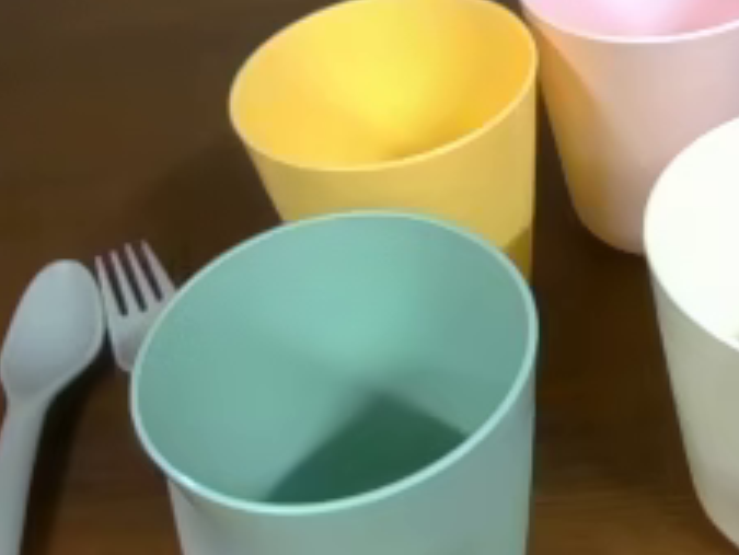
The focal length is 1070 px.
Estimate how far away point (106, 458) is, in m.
0.305
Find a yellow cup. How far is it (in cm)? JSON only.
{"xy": [385, 90], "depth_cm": 29.9}
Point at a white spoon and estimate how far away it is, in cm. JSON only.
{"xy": [57, 326], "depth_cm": 33.2}
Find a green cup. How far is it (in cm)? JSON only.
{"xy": [333, 372], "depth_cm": 25.1}
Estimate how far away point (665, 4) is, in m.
0.314
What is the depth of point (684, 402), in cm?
21.7
